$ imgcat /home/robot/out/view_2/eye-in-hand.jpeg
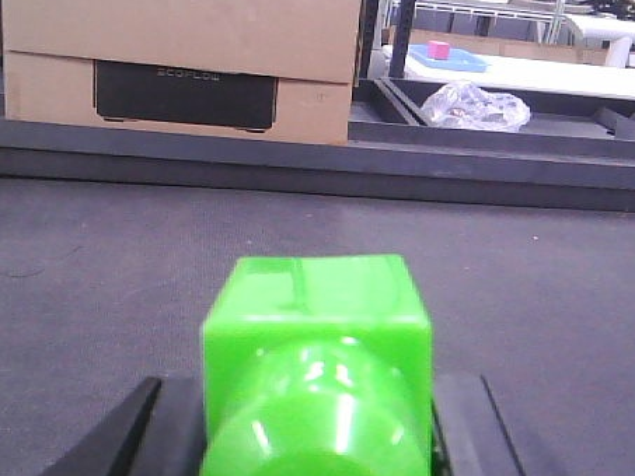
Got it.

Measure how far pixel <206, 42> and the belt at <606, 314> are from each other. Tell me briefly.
Straight line: 58.2 cm.

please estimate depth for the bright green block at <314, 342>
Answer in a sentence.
Its depth is about 9.0 cm.

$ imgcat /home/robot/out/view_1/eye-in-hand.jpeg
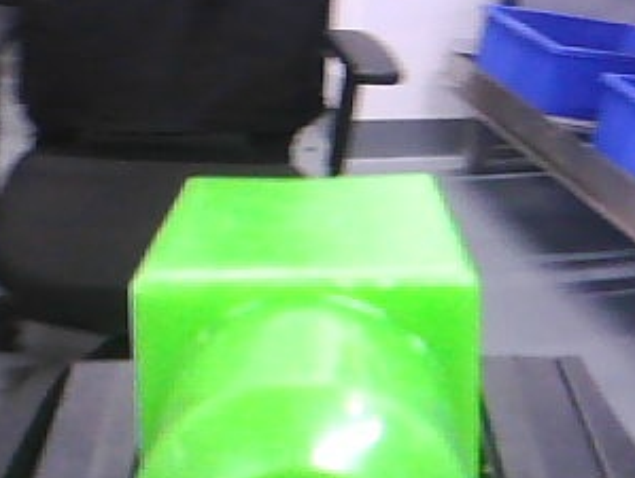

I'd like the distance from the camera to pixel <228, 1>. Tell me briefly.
Close to 167.4 cm.

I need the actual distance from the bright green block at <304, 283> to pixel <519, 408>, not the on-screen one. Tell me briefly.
~2.4 cm

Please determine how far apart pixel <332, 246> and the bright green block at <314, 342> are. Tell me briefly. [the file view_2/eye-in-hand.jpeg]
Roughly 74.1 cm in a straight line.

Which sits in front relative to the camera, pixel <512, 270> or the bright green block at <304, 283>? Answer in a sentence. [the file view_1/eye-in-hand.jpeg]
The closer one is the bright green block at <304, 283>.

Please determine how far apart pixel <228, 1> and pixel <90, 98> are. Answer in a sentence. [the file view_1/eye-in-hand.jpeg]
I'd say 27.7 cm.

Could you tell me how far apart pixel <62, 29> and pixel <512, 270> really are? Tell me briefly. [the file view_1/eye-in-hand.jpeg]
approx 112.7 cm

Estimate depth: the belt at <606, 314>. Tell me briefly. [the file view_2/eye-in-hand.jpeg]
Estimated at 77.2 cm.

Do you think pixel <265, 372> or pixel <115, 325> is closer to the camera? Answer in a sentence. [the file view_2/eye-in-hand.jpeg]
The nearer one is pixel <265, 372>.

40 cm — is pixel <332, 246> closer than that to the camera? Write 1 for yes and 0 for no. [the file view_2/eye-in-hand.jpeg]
0

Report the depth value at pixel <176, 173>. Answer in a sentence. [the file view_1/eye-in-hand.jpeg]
It's 168.5 cm away.

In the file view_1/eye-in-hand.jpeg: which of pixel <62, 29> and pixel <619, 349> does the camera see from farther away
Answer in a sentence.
Pixel <619, 349> is more distant.

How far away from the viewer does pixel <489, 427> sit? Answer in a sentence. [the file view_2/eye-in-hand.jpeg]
It's about 9.5 cm away.

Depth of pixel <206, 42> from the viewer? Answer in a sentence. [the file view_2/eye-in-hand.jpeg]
I'd estimate 88.8 cm.

